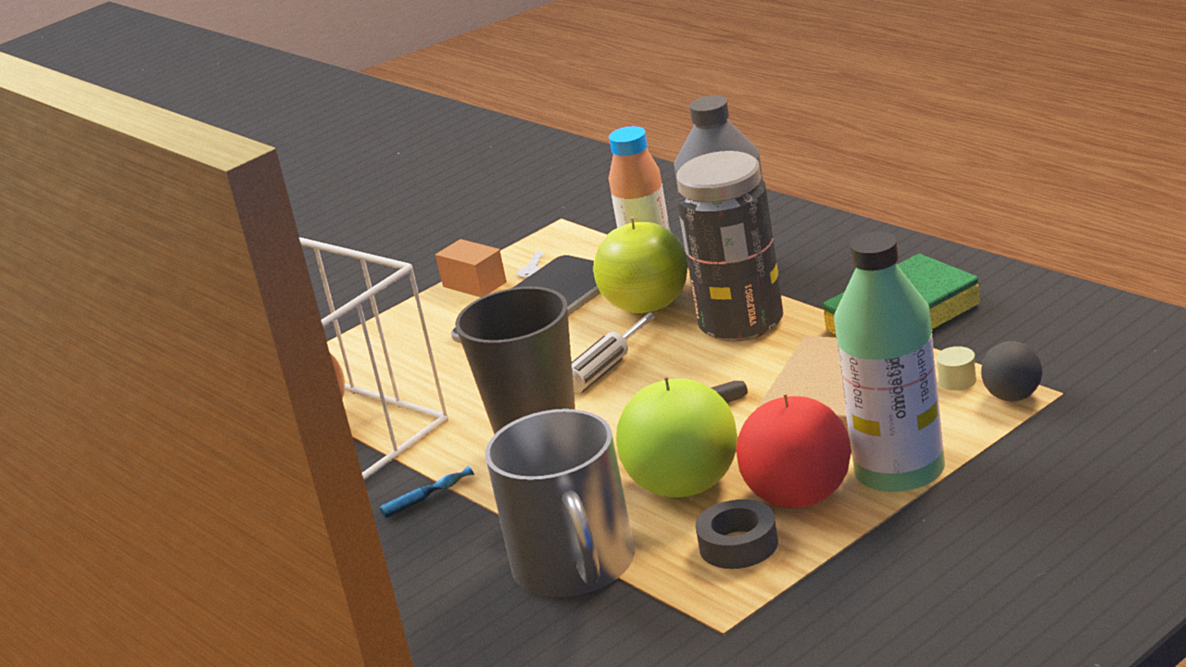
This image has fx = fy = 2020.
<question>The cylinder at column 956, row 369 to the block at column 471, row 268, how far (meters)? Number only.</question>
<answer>0.46</answer>
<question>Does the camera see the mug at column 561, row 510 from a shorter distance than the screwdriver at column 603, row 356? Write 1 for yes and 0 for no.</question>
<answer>1</answer>
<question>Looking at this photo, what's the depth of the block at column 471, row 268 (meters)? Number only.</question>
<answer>1.72</answer>
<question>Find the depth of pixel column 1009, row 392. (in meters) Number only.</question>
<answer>1.42</answer>
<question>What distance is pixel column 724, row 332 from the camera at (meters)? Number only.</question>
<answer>1.58</answer>
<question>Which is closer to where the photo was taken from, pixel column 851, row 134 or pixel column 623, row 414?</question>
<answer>pixel column 623, row 414</answer>
